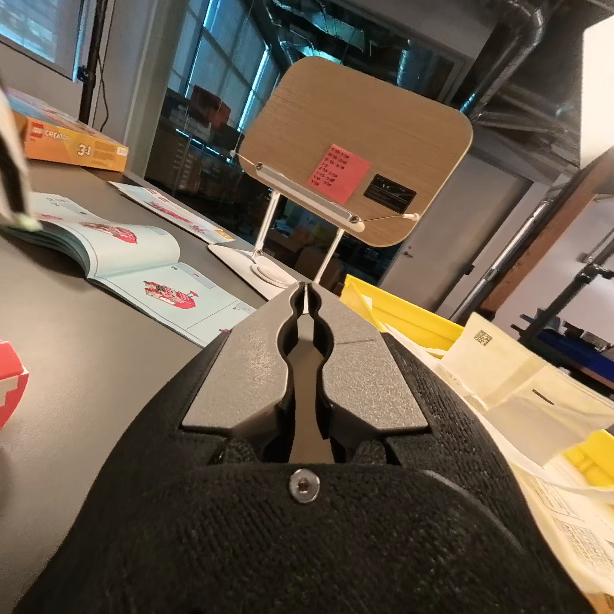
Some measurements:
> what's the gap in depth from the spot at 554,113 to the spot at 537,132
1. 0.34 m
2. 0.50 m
2
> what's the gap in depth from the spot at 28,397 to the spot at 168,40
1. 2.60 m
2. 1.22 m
1
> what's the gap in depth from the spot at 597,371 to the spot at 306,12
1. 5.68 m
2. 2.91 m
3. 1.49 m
3
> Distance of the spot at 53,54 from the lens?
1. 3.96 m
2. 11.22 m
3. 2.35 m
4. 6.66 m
3
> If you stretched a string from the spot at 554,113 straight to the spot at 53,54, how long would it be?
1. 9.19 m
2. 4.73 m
2
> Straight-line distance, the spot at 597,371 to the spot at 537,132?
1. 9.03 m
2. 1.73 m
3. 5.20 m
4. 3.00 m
4
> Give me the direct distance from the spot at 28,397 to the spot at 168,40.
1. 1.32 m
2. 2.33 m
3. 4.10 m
3
